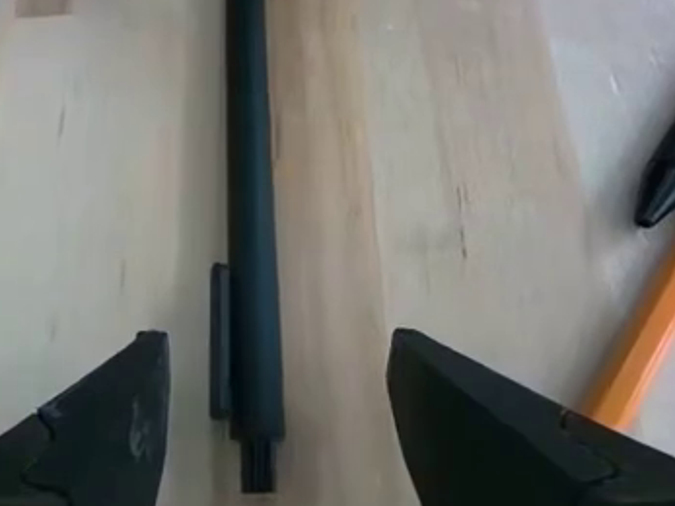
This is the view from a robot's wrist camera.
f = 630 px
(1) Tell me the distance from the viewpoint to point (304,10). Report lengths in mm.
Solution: 160 millimeters
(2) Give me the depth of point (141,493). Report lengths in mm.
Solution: 82 millimeters
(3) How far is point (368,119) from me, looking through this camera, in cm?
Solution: 14.7 centimeters
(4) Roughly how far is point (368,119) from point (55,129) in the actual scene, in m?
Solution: 0.073 meters
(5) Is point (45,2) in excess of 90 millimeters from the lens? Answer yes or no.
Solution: yes
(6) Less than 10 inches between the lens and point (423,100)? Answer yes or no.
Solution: yes
